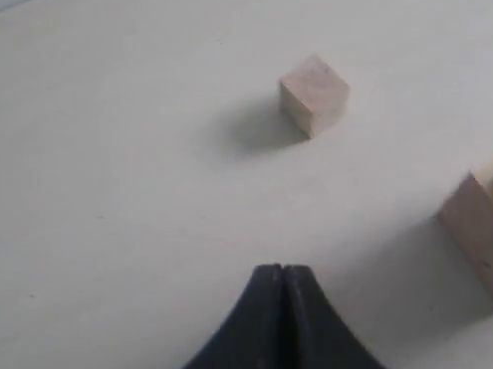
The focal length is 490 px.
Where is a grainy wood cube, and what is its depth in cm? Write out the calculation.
Pixel: (314, 93)
Edges: (291, 116), (337, 73)
Size in pixels = √((337 - 291)² + (116 - 73)²) = 63 px
True size ≈ 4.8 cm
Depth = focal length × true size / size in pixels = 490 × 4.8 / 63 = 37.3 cm
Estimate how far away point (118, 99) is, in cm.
41.1
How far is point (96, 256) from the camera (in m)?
0.357
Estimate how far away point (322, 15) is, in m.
0.446
